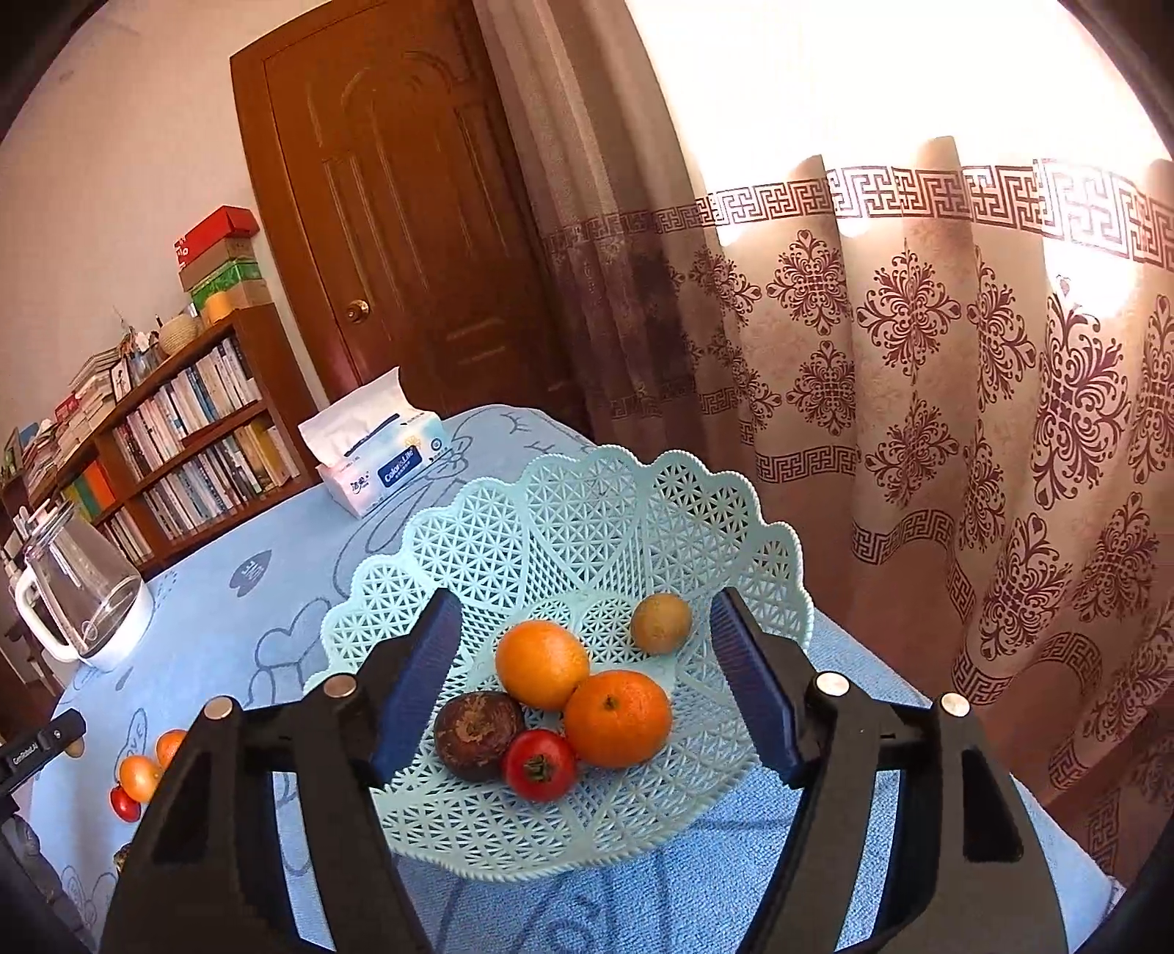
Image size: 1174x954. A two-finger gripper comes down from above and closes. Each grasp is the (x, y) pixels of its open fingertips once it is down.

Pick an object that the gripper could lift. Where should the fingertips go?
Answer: [[613, 609], [721, 660]]

